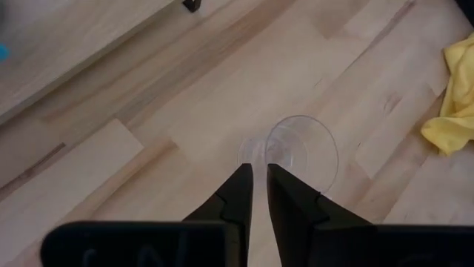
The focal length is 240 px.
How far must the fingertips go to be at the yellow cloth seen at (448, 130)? about 0.38 metres
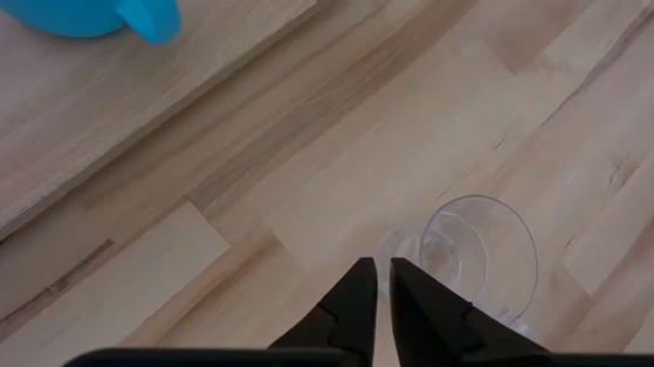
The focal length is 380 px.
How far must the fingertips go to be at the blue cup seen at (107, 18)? about 0.21 metres
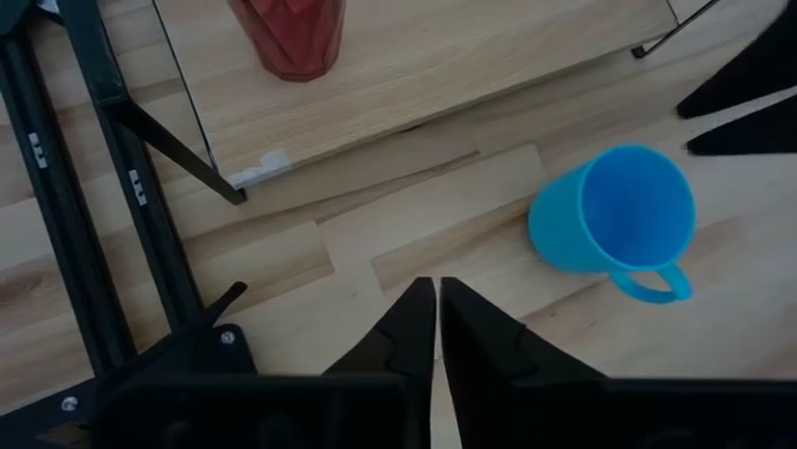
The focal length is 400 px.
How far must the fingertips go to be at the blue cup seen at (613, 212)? about 0.28 metres
